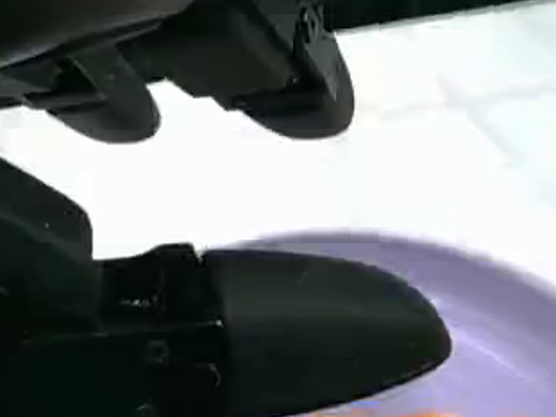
Operator: I want to know how far the plate seen at (531, 331) is from the camera. I need it in millimeters.
Robot: 248 mm
Operator: Figure out whether the point at (537, 140) or the point at (465, 269) is nearer the camera.
Robot: The point at (465, 269)
Operator: How far away from the viewer does the point at (524, 120) sit? I need it in millimeters.
Robot: 389 mm
Operator: Does the point at (539, 306) or the point at (410, 70) sit farther from the camera?
Robot: The point at (410, 70)
Operator: Checking: how far is the plate seen at (531, 331) from the point at (537, 140)? I need it in millimeters.
Robot: 155 mm
Operator: the camera and the point at (374, 238) less than 400 mm apart? Yes or no?
Robot: Yes
Operator: Depth to the point at (551, 65), please. I need it in millimeters.
Robot: 439 mm
